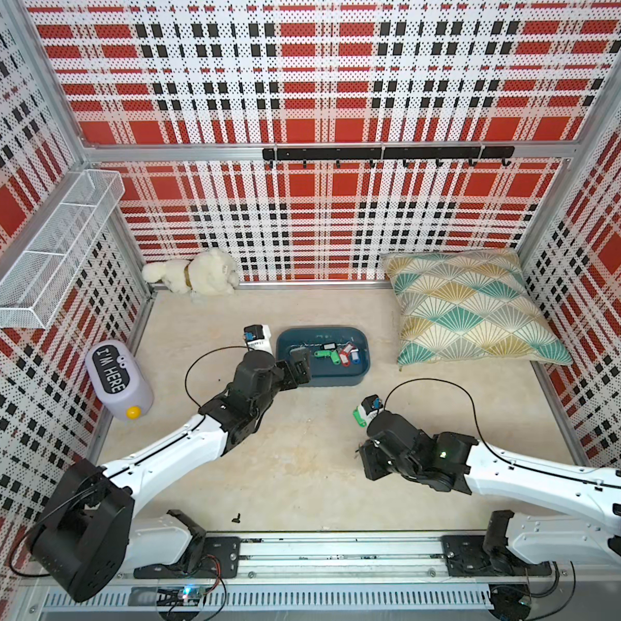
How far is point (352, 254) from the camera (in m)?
1.222
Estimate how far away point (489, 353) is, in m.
0.954
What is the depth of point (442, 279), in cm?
102.3
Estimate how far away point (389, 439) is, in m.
0.613
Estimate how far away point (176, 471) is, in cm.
51.3
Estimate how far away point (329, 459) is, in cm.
88.5
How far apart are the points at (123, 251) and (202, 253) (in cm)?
22.5
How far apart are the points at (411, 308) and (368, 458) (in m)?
0.447
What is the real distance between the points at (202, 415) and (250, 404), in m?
0.081
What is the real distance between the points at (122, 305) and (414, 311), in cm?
85.3
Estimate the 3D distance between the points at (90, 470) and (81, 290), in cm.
63.1
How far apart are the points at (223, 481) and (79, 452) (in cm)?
37.5
